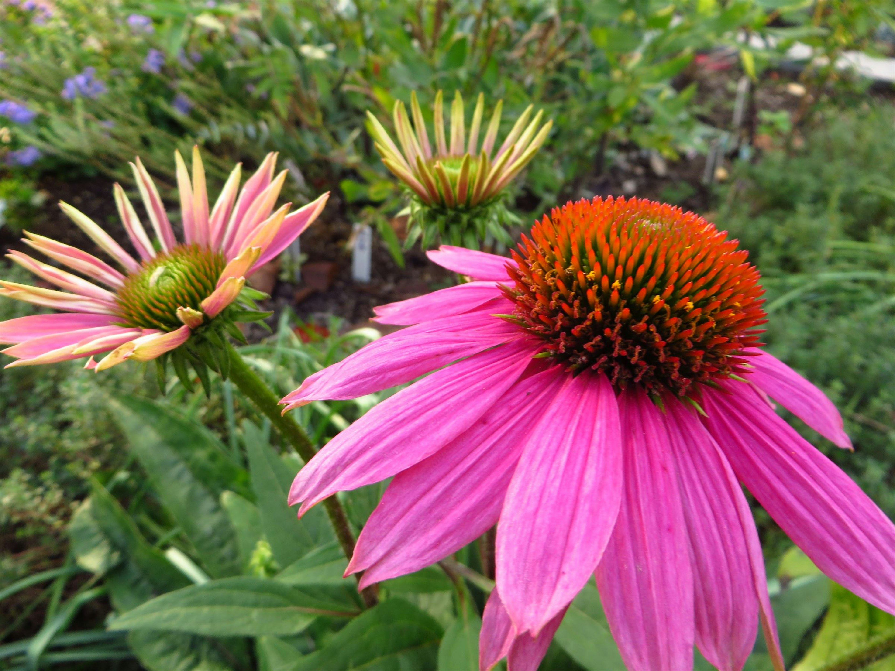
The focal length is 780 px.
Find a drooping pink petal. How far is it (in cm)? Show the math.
Position in the image: (560, 502)
Endpoints: (524, 631), (596, 373)
Apparent span = √((596 - 524)² + (631 - 373)²) = 268 px
Actual span ≈ 3.6 cm
Distance from the camera = focal length × actual span / apparent span = 780 × 3.6 / 268 = 10.5 cm
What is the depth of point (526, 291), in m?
0.133
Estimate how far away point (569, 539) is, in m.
0.102
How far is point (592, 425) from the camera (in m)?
0.114
